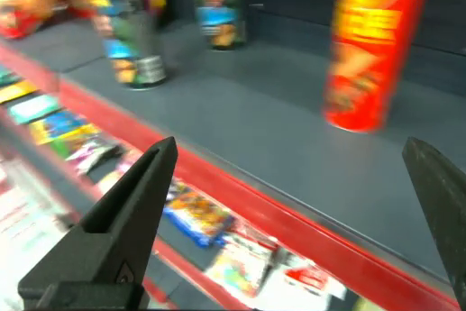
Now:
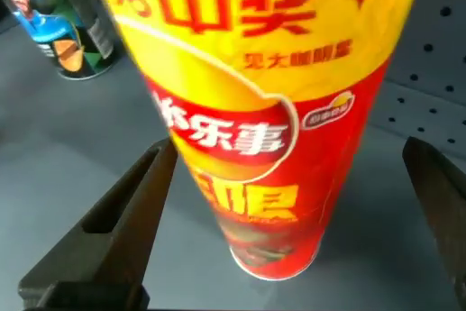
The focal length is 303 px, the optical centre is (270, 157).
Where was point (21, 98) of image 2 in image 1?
[195, 60]
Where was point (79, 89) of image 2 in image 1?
[227, 58]
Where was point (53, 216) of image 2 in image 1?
[220, 104]
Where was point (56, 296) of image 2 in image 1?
on the gripper
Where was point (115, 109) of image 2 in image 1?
[249, 66]
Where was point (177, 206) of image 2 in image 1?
[291, 105]
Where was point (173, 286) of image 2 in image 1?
[292, 135]
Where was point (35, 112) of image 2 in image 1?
[204, 65]
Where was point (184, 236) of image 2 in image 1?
[297, 117]
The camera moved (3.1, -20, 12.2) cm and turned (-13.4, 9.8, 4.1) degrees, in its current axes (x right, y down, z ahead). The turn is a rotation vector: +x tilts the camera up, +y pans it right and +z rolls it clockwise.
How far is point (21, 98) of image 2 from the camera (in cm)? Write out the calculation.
Match in image 1: (195, 60)
Lens distortion: small
Corrected for the turn = (195, 60) rotated by (13.4, -9.8, -4.1) degrees = (113, -27)
Disparity in y = -27 - 98 = -125 px
Pixels from centre = -27 - 157 = -184 px
Depth = (focal length * move down - pixels from centre * move ahead) / disparity = (303 * (-20) - (-184) * 12.2) / (-125) = (-6060 - (-2244.8)) / (-125) = -3815.2 / (-125) = 30.5 cm
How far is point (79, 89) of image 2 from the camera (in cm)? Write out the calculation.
Match in image 1: (227, 58)
Lens distortion: small
Corrected for the turn = (227, 58) rotated by (13.4, -9.8, -4.1) degrees = (152, -30)
Disparity in y = -30 - 89 = -119 px
Pixels from centre = -30 - 157 = -187 px
Depth = (focal length * move down - pixels from centre * move ahead) / disparity = (303 * (-20) - (-187) * 12.2) / (-119) = (-6060 - (-2281.4)) / (-119) = -3778.6 / (-119) = 31.8 cm
